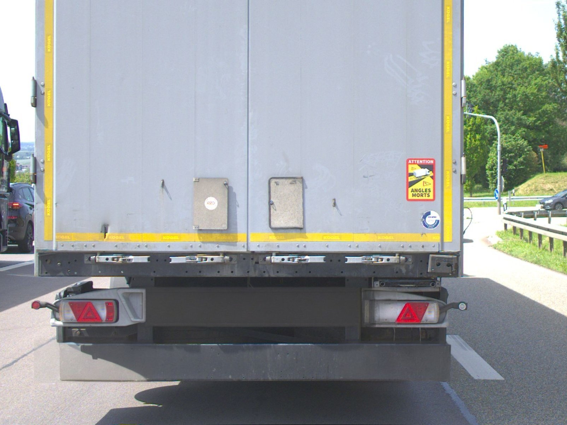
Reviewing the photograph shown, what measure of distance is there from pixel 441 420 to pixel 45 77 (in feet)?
10.6

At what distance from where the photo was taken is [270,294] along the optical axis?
1133 centimetres

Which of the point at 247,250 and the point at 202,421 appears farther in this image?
the point at 202,421

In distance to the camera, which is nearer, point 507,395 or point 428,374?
point 428,374

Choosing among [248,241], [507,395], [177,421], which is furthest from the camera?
[507,395]

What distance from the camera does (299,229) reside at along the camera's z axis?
24.0ft

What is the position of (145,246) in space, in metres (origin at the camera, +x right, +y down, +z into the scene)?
(-0.80, 0.20, 7.06)

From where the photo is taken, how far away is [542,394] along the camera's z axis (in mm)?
9286

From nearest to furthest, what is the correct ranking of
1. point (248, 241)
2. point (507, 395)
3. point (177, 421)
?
point (248, 241), point (177, 421), point (507, 395)

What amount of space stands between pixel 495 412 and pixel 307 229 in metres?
2.19

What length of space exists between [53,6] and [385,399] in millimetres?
3758

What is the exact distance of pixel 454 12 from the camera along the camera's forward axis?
7033mm

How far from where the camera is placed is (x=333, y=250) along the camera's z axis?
7.05 m

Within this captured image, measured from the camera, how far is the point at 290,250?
7070mm

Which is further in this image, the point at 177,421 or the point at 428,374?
the point at 177,421

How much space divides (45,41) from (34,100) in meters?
0.35

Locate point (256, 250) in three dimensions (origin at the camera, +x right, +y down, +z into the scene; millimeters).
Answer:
(-160, 222, 7135)

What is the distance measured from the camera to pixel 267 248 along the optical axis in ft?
23.2

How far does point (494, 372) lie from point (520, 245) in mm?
21681

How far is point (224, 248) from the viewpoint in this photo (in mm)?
7080

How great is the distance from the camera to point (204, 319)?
23.8ft

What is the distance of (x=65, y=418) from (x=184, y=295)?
4.44 ft

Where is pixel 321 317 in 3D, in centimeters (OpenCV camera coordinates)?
(23, 63, 730)
